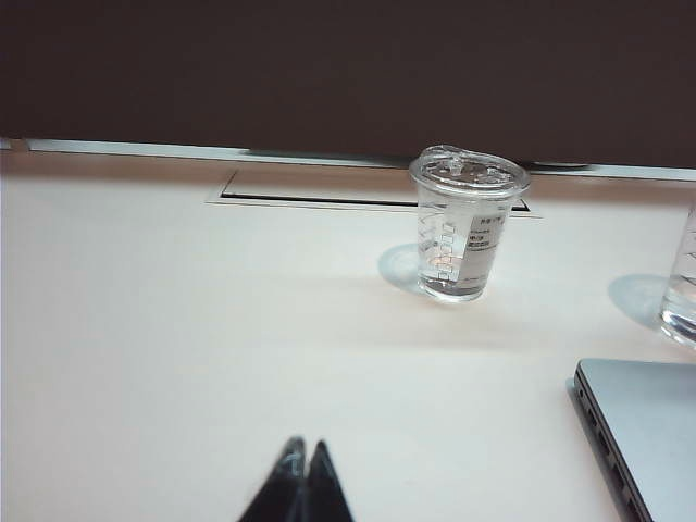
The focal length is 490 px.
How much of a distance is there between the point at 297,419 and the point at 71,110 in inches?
24.18

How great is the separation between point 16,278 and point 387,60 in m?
0.48

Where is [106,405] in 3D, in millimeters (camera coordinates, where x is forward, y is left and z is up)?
(310, 157, -89)

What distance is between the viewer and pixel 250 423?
30.1 centimetres

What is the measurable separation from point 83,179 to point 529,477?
2.031 feet

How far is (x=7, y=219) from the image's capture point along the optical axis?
530 mm

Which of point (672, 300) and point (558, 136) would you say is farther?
point (558, 136)

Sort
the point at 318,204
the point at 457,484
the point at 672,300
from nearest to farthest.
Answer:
1. the point at 457,484
2. the point at 672,300
3. the point at 318,204

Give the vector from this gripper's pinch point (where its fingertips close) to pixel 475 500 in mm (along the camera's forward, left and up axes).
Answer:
(167, -72, -88)

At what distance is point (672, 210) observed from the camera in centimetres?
63.3

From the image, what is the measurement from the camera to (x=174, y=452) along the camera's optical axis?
0.28 meters

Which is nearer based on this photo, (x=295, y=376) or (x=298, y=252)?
(x=295, y=376)

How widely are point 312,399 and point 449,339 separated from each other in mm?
121

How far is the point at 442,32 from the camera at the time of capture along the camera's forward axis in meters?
0.62

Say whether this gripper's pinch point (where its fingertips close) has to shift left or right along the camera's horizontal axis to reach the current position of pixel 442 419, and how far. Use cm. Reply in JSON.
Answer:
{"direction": "right", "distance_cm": 6.2}

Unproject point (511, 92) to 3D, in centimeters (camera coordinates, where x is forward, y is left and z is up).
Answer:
(66.2, -20.6, 22.6)

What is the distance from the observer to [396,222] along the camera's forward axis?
568 mm

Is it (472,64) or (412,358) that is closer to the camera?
(412,358)

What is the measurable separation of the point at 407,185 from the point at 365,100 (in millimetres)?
128

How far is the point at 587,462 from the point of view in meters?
0.29

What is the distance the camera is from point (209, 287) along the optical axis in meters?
0.43

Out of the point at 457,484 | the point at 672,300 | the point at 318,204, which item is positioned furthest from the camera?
the point at 318,204

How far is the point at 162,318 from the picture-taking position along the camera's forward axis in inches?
15.39

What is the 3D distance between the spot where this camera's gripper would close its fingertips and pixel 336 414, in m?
0.22

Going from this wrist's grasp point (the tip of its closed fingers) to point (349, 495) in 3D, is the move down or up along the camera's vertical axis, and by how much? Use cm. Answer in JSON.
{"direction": "down", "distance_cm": 8.5}

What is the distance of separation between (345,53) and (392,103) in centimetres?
8.9

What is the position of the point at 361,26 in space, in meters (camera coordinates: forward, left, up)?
(0.623, -0.005, 0.296)
